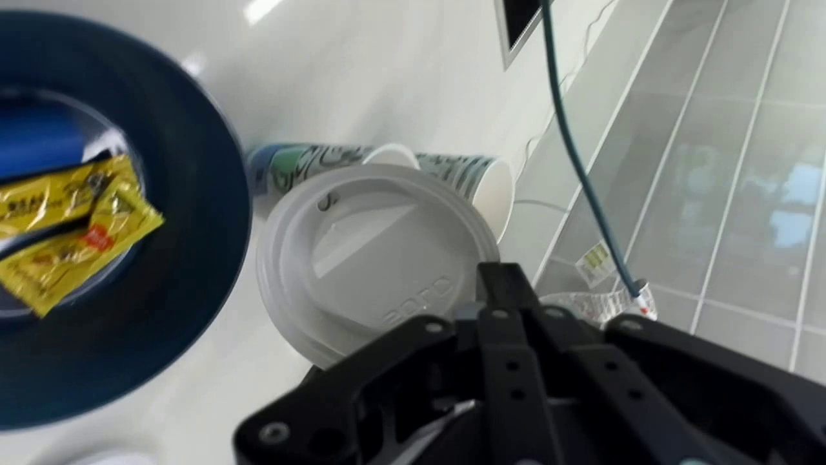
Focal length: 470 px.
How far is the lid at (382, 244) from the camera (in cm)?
17.5
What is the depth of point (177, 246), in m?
0.298
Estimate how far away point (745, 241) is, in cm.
63.9
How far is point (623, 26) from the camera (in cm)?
94.9
